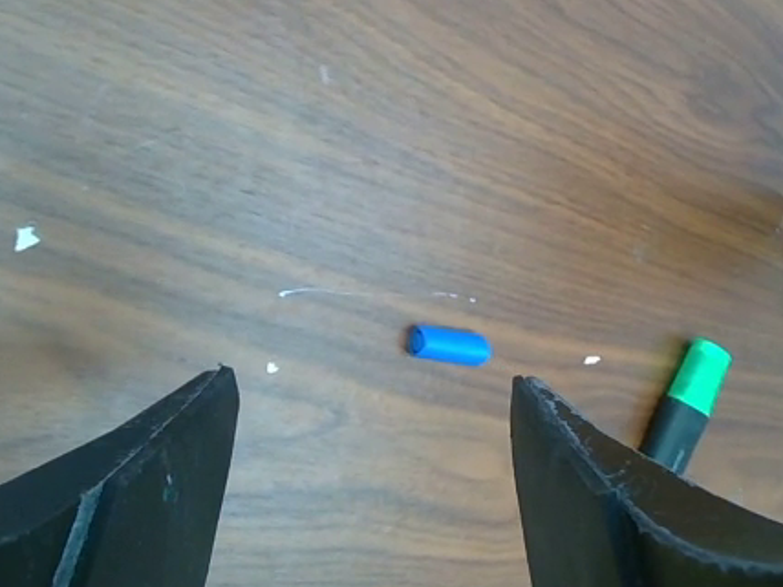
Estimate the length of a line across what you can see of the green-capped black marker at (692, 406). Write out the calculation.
Physical span: about 2.2 cm
Opposite edges: (667, 394), (708, 414)
Span in the image = sqrt((708 - 667)^2 + (414 - 394)^2) = 46 px
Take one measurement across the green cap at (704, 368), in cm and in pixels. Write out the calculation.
Physical span: about 3.2 cm
Opposite edges: (688, 404), (716, 345)
Span in the image = sqrt((716 - 688)^2 + (404 - 345)^2) = 65 px
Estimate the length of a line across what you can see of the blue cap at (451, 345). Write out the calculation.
Physical span: about 3.4 cm
Opposite edges: (408, 340), (491, 351)
Span in the image = sqrt((491 - 408)^2 + (351 - 340)^2) = 84 px
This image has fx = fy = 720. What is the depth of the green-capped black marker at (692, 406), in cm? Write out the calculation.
Distance = focal length * physical span / span in the image = 720 * 2.2 / 46 = 34.4 cm
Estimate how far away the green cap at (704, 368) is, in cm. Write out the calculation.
Distance = focal length * physical span / span in the image = 720 * 3.2 / 65 = 35.4 cm
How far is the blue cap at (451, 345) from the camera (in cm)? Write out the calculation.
Distance = focal length * physical span / span in the image = 720 * 3.4 / 84 = 29.1 cm
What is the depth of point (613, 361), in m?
0.331
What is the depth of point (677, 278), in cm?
34.9
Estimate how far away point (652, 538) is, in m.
0.067
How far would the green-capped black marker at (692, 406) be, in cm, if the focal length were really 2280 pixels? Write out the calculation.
Distance = focal length * physical span / span in the image = 2280 * 2.2 / 46 = 109.0 cm
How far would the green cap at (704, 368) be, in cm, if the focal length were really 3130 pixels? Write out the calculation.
Distance = focal length * physical span / span in the image = 3130 * 3.2 / 65 = 154.1 cm
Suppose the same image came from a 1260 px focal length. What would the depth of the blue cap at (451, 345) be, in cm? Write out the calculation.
Distance = focal length * physical span / span in the image = 1260 * 3.4 / 84 = 51.0 cm
